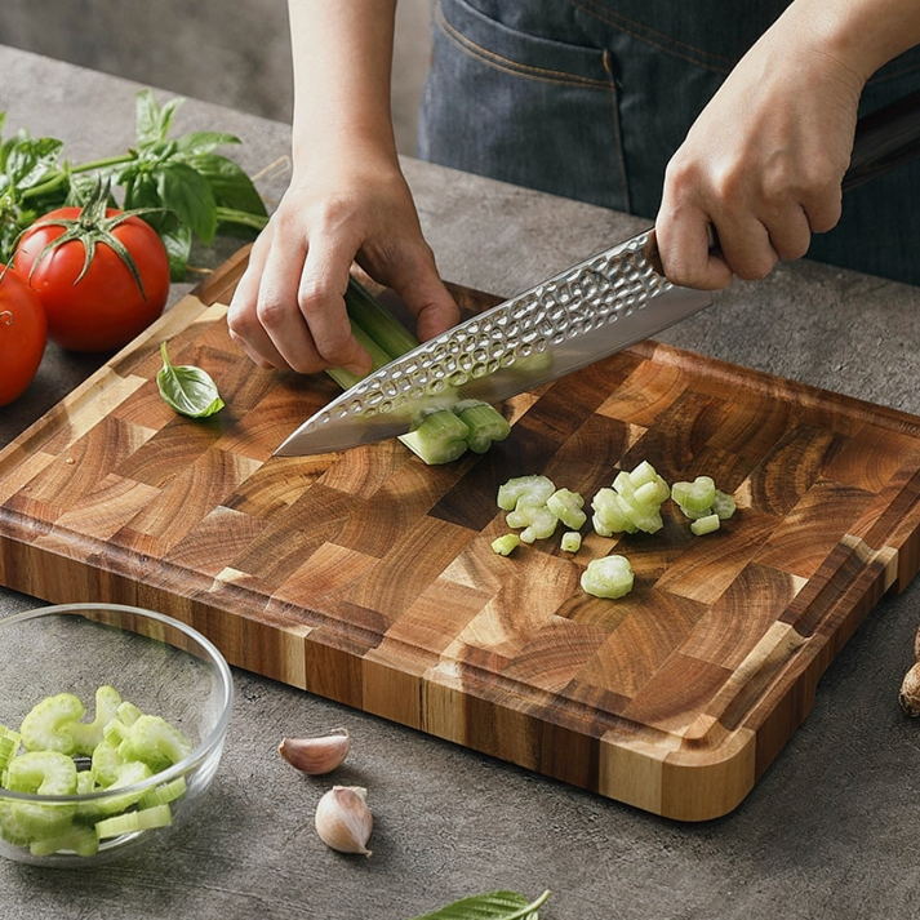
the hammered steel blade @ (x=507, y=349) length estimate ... 8.1 inches
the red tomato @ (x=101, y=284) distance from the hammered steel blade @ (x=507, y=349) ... 8.5 inches
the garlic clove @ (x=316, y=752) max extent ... 1.1 inches
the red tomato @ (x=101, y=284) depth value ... 43.6 inches
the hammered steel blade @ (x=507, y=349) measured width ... 1.5 inches
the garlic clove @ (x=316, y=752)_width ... 0.6 inches
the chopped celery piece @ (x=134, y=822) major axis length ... 1.1 inches
